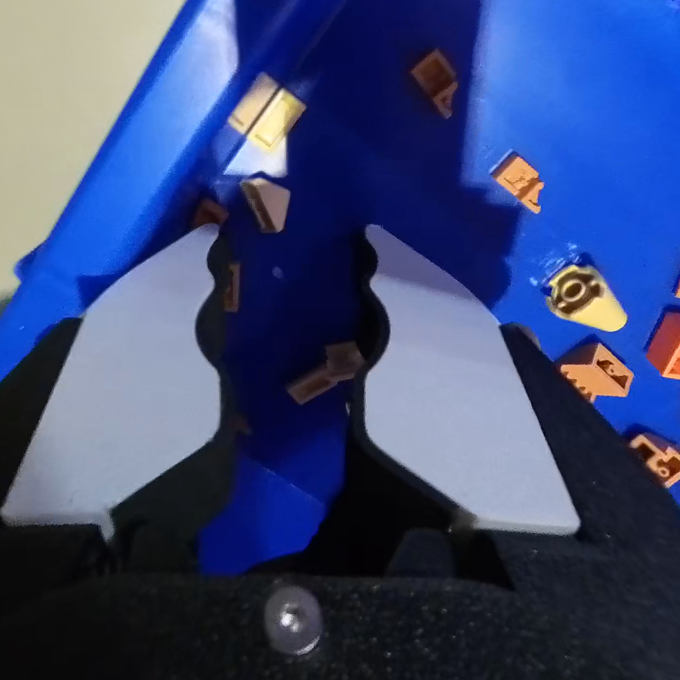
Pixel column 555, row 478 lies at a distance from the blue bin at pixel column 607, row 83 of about 10.1 cm.
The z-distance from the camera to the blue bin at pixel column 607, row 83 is 12.2 cm.
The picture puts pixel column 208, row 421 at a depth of 7.6 cm.
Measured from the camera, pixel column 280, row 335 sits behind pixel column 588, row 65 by 4.4 cm.
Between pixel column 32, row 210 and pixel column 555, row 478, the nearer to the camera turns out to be pixel column 555, row 478.
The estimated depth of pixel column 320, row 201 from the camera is 13.9 cm.
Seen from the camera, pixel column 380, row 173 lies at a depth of 13.5 cm.
